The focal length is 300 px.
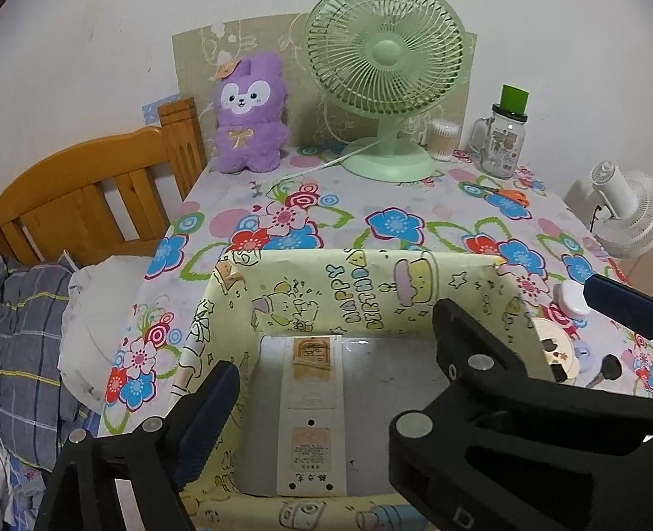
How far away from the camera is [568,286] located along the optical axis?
0.262 metres

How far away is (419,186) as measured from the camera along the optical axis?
45.1cm

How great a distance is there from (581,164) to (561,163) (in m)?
0.097

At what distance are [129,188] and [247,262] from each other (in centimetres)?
57.5

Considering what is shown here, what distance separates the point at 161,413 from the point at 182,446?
18.1 cm

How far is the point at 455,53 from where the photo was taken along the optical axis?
0.922 feet

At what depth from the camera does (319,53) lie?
0.314m

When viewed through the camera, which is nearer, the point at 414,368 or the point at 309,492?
the point at 309,492

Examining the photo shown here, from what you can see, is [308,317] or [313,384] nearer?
[313,384]

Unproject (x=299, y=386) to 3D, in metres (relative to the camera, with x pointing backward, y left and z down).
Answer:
(-0.191, 0.020, 0.083)

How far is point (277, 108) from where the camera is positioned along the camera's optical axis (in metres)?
0.452

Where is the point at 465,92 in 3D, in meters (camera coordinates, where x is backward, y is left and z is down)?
(-0.503, -0.290, -0.379)

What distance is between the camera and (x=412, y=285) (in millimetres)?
195

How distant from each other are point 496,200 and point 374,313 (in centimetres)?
36.0

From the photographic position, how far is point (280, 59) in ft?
1.480

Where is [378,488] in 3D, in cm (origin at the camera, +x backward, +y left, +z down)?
(-15.5, -3.3, 14.9)

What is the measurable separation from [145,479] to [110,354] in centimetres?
36.6

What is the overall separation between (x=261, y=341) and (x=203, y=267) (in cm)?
13.9

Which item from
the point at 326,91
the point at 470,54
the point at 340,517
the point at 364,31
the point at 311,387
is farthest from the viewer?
the point at 470,54

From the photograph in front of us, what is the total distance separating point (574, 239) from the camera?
0.358 metres

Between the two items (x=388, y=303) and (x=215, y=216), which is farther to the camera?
(x=215, y=216)

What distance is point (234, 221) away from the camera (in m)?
0.389

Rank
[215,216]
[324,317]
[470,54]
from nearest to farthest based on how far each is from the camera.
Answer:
1. [324,317]
2. [215,216]
3. [470,54]
